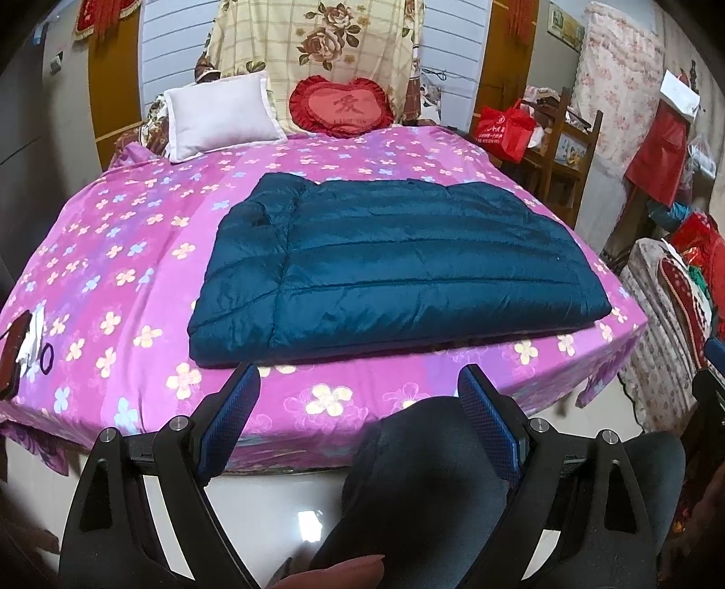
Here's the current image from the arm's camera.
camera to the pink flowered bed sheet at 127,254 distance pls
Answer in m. 0.36 meters.
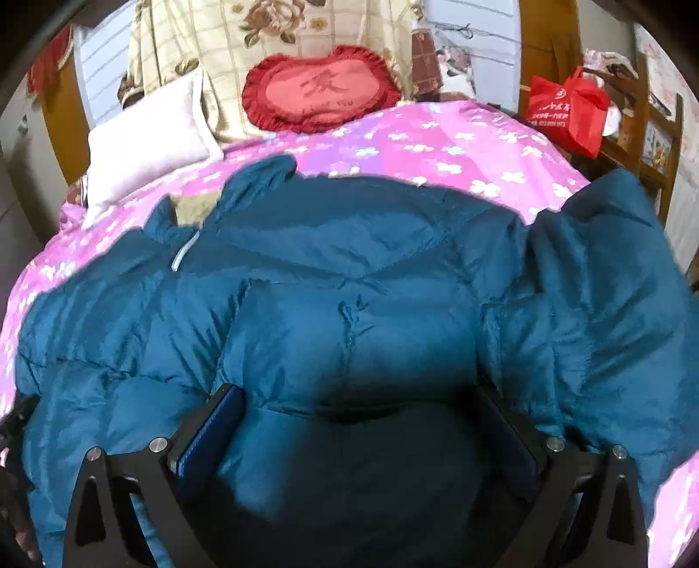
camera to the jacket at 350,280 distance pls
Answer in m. 0.15 meters.
